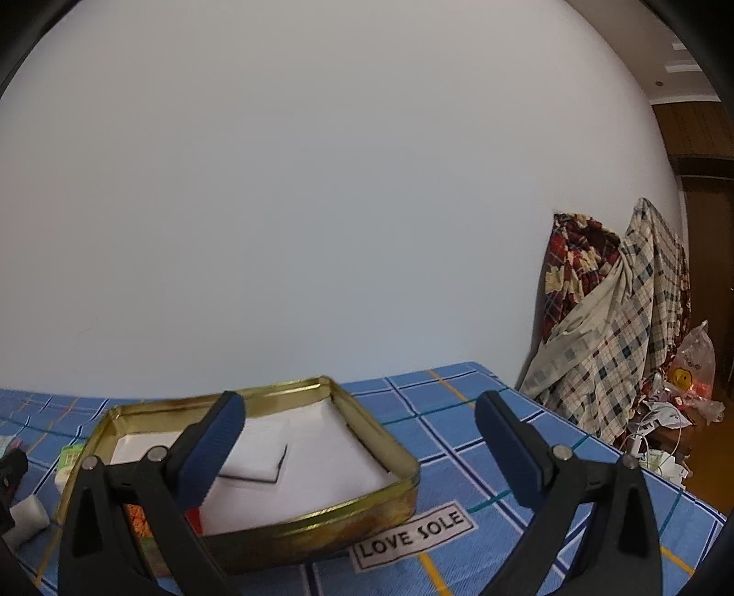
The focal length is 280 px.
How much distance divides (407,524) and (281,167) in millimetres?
402

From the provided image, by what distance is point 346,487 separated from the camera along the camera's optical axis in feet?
0.65

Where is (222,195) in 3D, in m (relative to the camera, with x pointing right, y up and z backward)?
(-0.178, 0.148, -0.306)

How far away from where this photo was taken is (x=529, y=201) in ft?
1.50

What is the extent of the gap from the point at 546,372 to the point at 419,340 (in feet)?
0.97

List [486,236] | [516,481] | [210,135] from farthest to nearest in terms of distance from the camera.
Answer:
1. [486,236]
2. [210,135]
3. [516,481]

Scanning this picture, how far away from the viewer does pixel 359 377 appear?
1.398 ft

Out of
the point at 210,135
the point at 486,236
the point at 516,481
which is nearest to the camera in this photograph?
the point at 516,481

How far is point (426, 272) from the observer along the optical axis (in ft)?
1.37

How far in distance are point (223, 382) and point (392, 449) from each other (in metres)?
0.27

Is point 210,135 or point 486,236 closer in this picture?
point 210,135

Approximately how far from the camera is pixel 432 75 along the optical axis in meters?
0.34

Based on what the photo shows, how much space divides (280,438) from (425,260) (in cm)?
31.3

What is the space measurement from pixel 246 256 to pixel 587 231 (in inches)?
27.37

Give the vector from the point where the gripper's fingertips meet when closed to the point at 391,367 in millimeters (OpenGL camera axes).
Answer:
(46, -53, -309)

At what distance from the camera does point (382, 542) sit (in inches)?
5.73

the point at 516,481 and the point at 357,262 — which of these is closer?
the point at 516,481

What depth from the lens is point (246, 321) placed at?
0.35 m

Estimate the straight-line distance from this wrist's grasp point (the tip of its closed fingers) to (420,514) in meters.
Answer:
0.13

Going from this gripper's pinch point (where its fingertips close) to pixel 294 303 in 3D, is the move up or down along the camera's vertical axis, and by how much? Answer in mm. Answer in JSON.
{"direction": "up", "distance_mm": 46}

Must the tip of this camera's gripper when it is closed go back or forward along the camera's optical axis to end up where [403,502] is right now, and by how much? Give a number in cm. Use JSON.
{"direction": "forward", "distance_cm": 2.8}

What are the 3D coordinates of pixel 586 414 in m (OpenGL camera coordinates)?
(0.443, -0.204, -0.393)

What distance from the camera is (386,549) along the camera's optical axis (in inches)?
5.44

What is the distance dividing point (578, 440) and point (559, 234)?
1.486ft

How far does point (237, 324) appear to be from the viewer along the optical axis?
0.35m

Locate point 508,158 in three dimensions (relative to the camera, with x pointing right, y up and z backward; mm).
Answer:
(277, 288, -420)

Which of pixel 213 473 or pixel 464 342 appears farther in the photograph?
pixel 464 342
